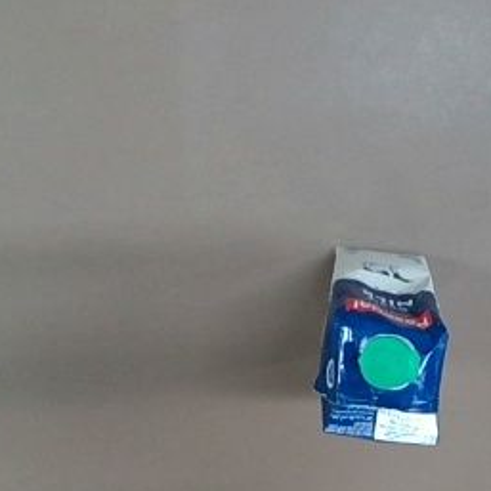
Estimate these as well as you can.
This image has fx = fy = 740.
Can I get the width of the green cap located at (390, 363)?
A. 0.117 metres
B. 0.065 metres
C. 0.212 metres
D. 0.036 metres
D. 0.036 metres
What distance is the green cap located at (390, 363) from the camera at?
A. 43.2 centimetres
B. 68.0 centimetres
A. 43.2 centimetres
